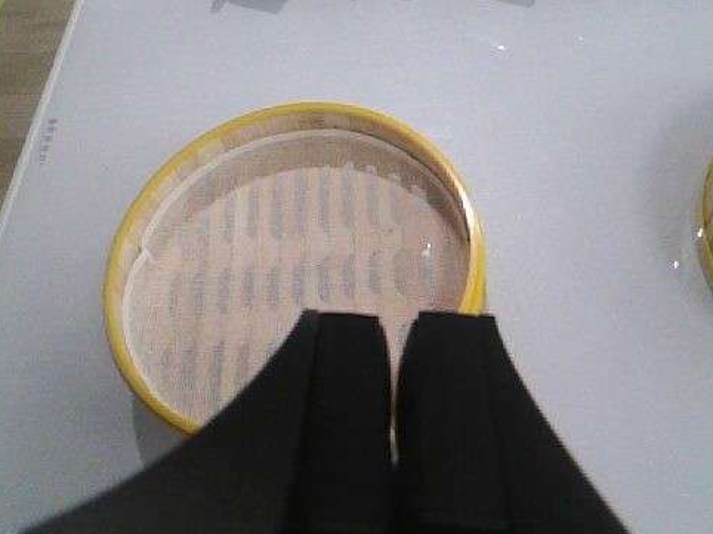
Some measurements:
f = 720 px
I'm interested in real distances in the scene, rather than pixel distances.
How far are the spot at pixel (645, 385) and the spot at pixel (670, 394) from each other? 1.4cm
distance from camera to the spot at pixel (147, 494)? 7.4cm
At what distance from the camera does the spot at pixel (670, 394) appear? 41.2cm
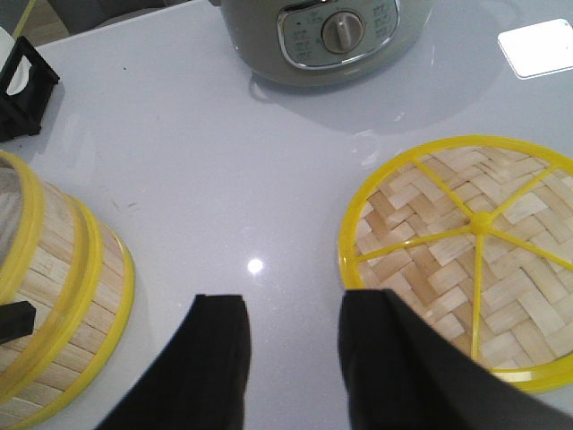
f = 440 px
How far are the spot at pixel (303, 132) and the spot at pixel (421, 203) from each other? 17.4cm
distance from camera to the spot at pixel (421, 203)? 36.5cm
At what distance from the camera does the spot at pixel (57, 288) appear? 34.1cm
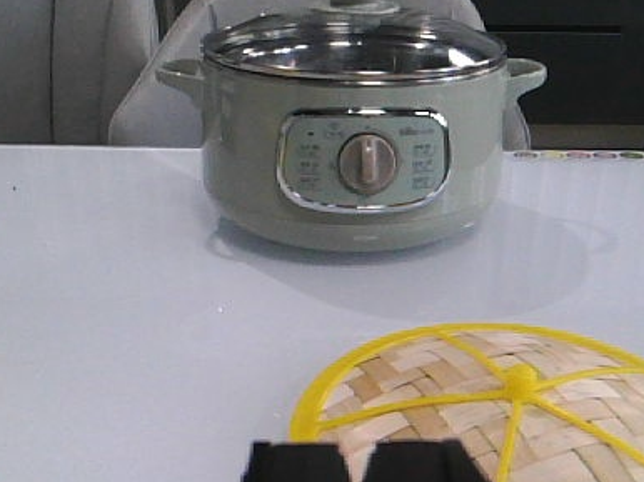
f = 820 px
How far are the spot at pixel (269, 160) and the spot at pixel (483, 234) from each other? 19.8cm
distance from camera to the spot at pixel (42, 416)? 43.5cm
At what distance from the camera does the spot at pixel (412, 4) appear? 97.1cm
